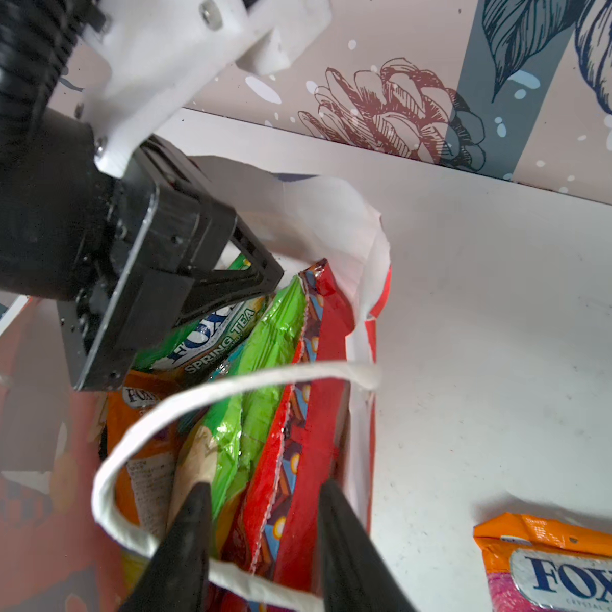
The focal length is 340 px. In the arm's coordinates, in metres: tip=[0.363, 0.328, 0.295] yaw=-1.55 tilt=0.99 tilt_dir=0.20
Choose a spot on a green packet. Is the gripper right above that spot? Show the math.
Green packet: pixel (268, 339)
Where the gripper would land: (338, 499)
Gap right in the image ≈ -0.011 m
Gap up in the image ≈ 0.066 m
Image right, in the arm's axes = (cos(yaw), sin(yaw)) = (cos(-1.55), sin(-1.55)) = (0.021, -1.000)
Image up, in the arm's axes = (-sin(yaw), cos(yaw)) = (1.000, 0.021)
Move = gap right · image right + gap up · image up = -0.011 · (0.021, -1.000) + 0.066 · (1.000, 0.021) = (0.066, 0.012) m
Goal = tip + move = (0.363, 0.328) + (0.066, 0.012) = (0.429, 0.340) m
Distance to move = √(0.066² + 0.012²) = 0.067 m
Lined up (within 0.02 m)? 0.067 ≥ 0.02, so no
